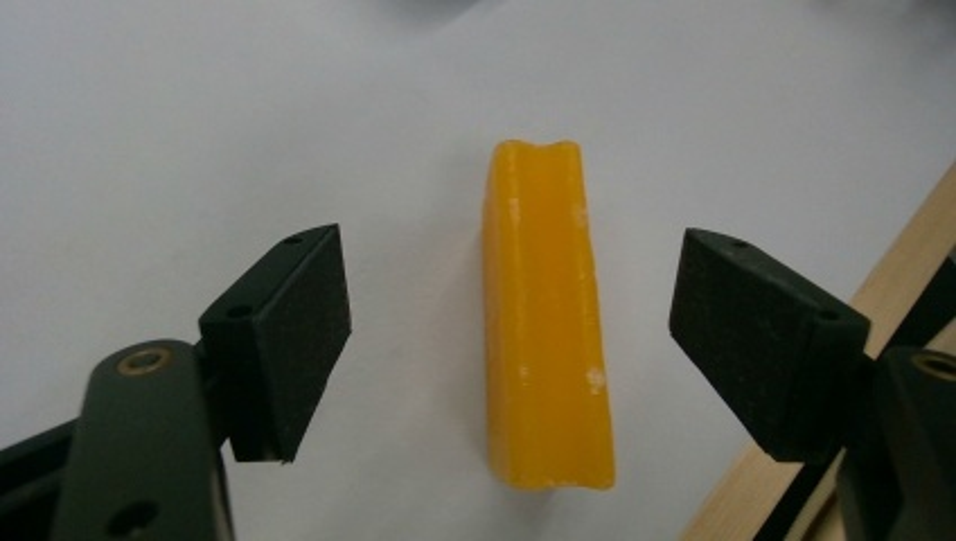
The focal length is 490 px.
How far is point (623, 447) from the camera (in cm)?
19.6
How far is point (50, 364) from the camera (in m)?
0.19
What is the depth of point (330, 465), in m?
0.18
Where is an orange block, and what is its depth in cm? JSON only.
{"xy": [549, 411], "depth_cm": 13.3}
